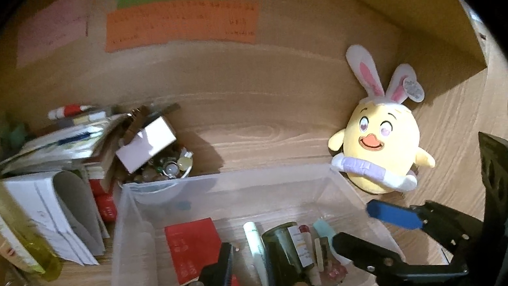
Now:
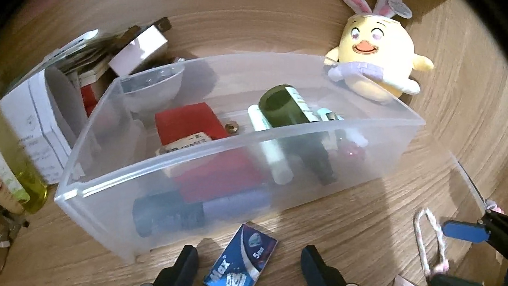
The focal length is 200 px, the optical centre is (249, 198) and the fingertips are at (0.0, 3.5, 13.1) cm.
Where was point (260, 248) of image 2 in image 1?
out of view
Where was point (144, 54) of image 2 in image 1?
[152, 150]
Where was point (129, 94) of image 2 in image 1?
[138, 195]
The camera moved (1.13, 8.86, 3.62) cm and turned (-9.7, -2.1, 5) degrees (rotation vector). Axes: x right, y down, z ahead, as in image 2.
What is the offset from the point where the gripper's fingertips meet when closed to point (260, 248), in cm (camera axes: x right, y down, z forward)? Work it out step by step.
Same point in image 1: out of view, so can't triangulate
Estimated depth ≈ 12.2 cm
Right of the camera = (x − centre x) × depth / focal length = (260 − 249) × 12.2 / 200 = 0.7 cm
Down from the camera = (y − centre y) × depth / focal length = (248 − 198) × 12.2 / 200 = 3.0 cm
From the fingertips = (right, down, depth) − fingertips = (0.7, 3.0, 12.2) − (0.0, 3.5, 13.1) = (0.7, -0.5, -0.9) cm
Is that point where the fingertips would close? yes
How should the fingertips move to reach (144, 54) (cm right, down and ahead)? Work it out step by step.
Same point in image 1: (152, 150)
Lens distortion: too large to triangulate
Estimated depth ≈ 16.5 cm
Right of the camera ≈ -12.5 cm
Down from the camera ≈ -16.9 cm
From the fingertips = (right, down, depth) − fingertips = (-12.5, -16.9, 16.5) − (0.0, 3.5, 13.1) = (-12.5, -20.4, 3.4) cm
Is that point where the fingertips would close? no
